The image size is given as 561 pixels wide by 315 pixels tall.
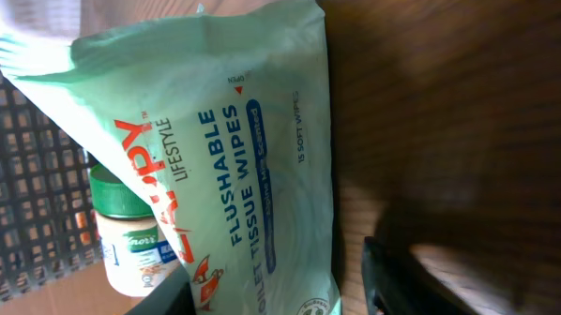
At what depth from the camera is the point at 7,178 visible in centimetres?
45.2

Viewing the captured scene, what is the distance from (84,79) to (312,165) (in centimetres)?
6.4

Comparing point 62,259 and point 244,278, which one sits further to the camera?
point 62,259

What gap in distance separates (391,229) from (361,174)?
0.019m

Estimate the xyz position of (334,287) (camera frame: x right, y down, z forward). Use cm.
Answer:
(2.0, 4.8, 11.2)

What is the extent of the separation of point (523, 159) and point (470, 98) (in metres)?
0.016

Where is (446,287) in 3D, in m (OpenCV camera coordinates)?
(0.044, 0.034, 0.080)

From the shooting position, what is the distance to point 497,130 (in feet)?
0.209

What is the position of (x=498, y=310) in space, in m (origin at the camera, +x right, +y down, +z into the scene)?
(0.051, 0.036, 0.070)

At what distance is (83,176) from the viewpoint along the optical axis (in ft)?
1.699

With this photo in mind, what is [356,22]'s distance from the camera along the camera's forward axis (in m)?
0.087

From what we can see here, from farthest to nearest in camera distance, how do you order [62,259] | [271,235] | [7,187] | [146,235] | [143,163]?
[62,259] > [7,187] > [146,235] > [271,235] > [143,163]

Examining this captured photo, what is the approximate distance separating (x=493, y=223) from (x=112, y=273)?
0.212 m

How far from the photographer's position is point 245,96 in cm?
7.7

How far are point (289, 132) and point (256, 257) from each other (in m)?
0.037

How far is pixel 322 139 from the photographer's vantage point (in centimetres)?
9.9

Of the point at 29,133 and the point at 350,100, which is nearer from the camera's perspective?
the point at 350,100

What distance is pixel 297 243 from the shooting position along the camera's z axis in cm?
9.8

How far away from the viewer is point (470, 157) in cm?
6.9

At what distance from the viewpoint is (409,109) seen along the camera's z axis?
7.9cm

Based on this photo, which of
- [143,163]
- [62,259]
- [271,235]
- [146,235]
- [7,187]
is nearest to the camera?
[143,163]

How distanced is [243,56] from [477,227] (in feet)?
0.231

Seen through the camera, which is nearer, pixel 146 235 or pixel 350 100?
pixel 350 100
